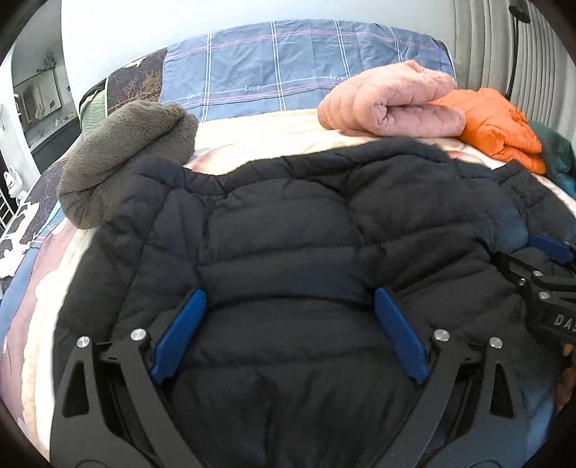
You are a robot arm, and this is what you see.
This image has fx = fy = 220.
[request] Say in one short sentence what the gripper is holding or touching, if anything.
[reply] The gripper appears to be touching a puffy black quilted garment.
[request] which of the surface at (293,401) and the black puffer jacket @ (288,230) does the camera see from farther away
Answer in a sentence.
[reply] Of the surface at (293,401) and the black puffer jacket @ (288,230), the one sitting further away is the black puffer jacket @ (288,230).
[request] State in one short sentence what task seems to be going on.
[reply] A puffy black garment is being handled on a bed, perhaps to fold it.
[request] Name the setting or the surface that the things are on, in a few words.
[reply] A bed in a bedroom
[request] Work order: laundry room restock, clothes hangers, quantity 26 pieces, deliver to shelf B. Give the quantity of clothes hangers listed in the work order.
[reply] 26 pieces
